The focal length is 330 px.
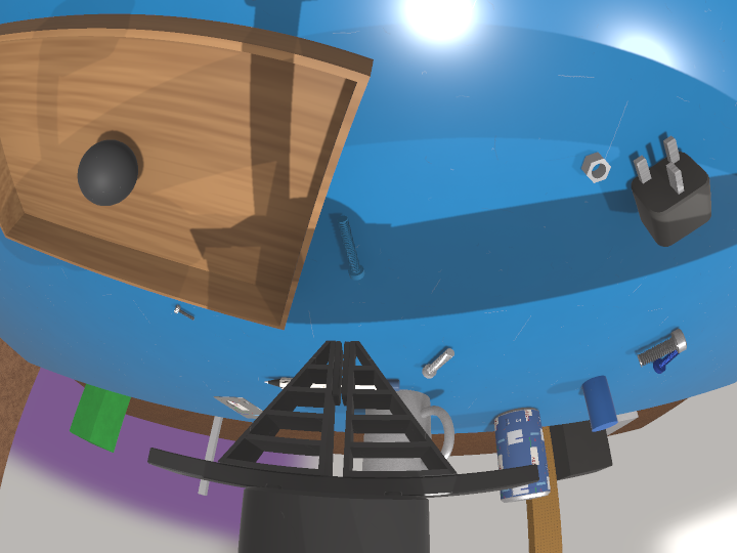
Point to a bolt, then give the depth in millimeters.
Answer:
[350, 249], 181 millimeters

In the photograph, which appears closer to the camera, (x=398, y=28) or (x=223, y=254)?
(x=398, y=28)

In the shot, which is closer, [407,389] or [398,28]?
[398,28]

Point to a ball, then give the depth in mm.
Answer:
(107, 172), 117 mm

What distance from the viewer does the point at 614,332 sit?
0.817 ft

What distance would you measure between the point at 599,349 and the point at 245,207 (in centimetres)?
33.2

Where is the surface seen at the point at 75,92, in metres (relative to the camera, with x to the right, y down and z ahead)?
(-0.153, -0.096, 0.107)

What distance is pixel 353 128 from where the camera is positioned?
5.36 inches

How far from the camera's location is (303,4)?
3.75 inches

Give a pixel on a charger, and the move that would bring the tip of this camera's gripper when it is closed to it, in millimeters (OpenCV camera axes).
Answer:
[672,198], offset (159, -65, -10)

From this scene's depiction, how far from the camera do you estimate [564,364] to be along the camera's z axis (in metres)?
0.29

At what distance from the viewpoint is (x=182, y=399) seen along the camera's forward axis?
1.466 ft

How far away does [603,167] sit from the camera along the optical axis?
0.435ft

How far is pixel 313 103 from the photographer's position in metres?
0.12

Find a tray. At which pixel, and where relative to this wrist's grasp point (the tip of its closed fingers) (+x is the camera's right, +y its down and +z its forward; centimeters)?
[189, 143], offset (-7.7, -9.1, 1.4)

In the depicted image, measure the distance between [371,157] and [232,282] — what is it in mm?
125

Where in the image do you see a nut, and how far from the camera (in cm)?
(599, 171), 13.6 cm

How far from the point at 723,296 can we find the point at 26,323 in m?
0.93

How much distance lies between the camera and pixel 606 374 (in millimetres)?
318

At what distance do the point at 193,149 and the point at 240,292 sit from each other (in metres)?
0.10

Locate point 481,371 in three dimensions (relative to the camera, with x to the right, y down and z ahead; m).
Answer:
(0.109, 0.092, 0.302)

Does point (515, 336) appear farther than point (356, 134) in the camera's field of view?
Yes
